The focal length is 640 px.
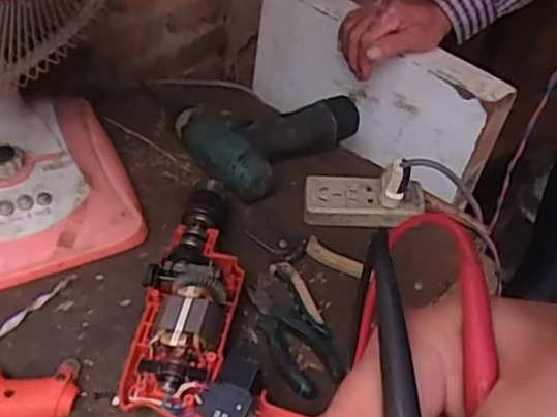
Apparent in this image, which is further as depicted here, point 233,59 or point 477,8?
point 233,59

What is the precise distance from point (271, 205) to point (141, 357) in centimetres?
24.9

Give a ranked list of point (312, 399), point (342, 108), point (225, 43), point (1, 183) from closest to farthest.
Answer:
point (312, 399), point (1, 183), point (342, 108), point (225, 43)

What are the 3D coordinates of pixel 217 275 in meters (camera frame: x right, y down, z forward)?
(-0.057, 0.062, 0.594)

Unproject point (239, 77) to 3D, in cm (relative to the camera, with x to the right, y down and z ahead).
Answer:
(-7.5, -24.8, 122.3)

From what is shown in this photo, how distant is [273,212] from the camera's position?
2.372 feet

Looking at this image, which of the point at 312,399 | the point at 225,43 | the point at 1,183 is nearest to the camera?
the point at 312,399

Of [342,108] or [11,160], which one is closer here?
[11,160]

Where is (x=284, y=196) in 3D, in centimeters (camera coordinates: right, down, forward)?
(0.7, -1.4, 74.3)

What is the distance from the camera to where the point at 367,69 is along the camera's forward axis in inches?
30.10

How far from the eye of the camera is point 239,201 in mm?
727

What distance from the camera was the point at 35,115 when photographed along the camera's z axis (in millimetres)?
732

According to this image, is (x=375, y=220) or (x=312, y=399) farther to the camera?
(x=375, y=220)

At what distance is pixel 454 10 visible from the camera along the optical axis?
79.1cm

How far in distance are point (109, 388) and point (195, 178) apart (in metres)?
0.28

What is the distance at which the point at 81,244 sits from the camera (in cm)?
64.9

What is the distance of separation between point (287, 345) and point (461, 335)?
0.43 meters

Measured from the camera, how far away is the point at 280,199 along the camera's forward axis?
739 mm

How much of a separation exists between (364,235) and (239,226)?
0.14 metres

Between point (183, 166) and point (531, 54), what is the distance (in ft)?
2.49

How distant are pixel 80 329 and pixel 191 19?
638 millimetres

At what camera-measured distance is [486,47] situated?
1107 mm

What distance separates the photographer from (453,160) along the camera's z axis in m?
0.81
